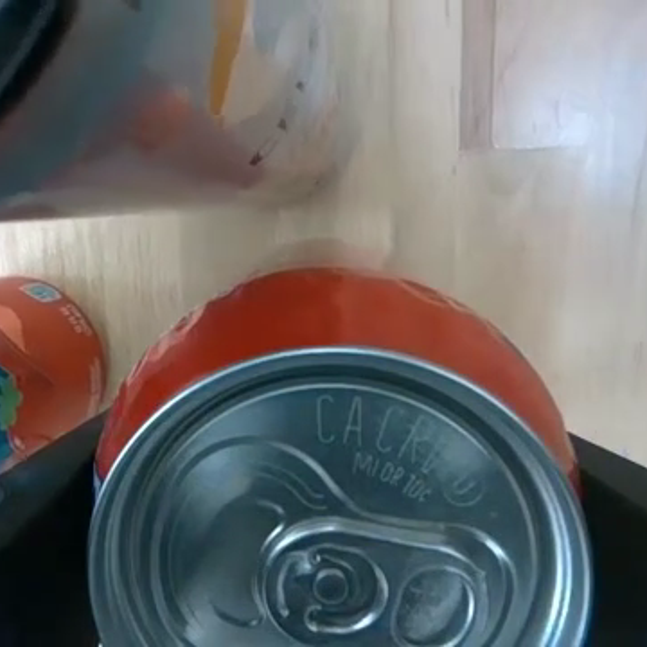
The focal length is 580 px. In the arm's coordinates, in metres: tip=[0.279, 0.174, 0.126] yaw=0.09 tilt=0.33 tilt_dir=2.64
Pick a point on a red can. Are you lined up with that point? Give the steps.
Red can: pixel (338, 471)
Going straight down, the gripper lands at: (316, 430)
Offset right in the image ≈ 0.010 m
Offset up in the image ≈ 0.007 m (measured parallel to the ground, though from here the point appears below the landing spot)
Image right, in the arm's axes = (cos(yaw), sin(yaw)) = (cos(0.09), sin(0.09)) = (0.996, 0.090)
Image up, in the arm's axes = (-sin(yaw), cos(yaw)) = (-0.090, 0.996)
Move = offset right × image right + offset up × image up = 0.010 × (0.996, 0.090) + 0.007 × (-0.090, 0.996) = (0.009, 0.008) m
New position = tip + move = (0.279, 0.174) + (0.009, 0.008) = (0.288, 0.182) m
Length of the move = √(0.009² + 0.008²) = 0.012 m
Lined up (within 0.02 m)? 0.012 < 0.02, so yes
